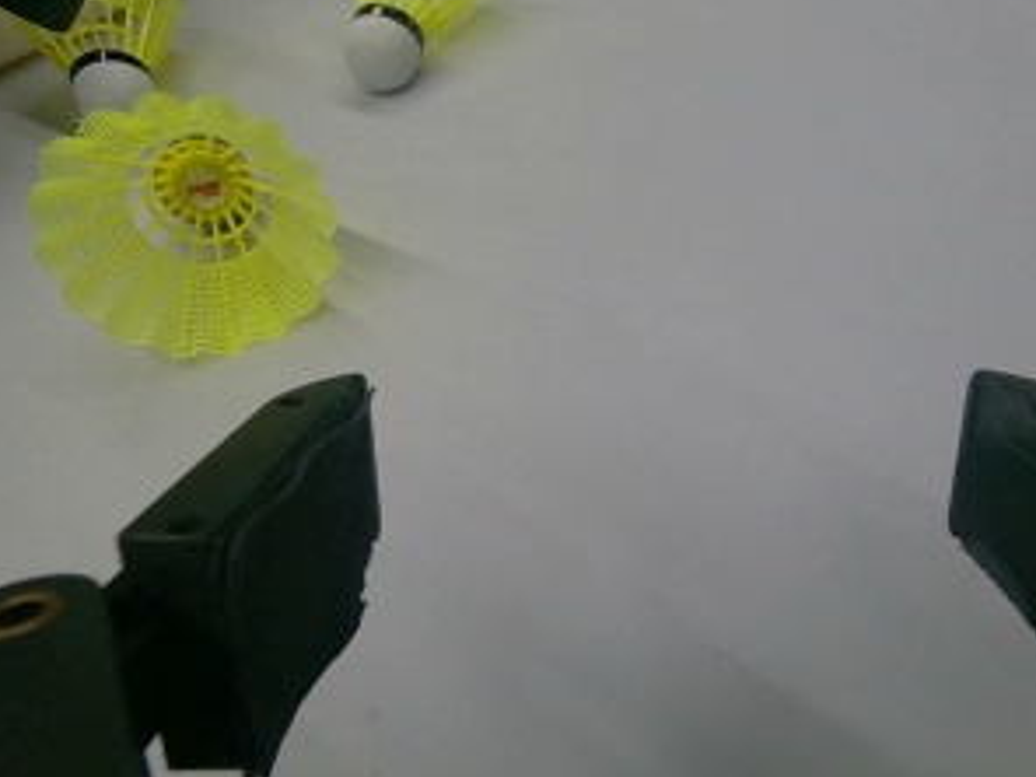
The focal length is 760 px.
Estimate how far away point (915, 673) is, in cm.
12.7
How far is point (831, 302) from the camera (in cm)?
18.8
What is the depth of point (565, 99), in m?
0.269
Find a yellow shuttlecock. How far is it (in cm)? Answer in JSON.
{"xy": [183, 211], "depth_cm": 20.7}
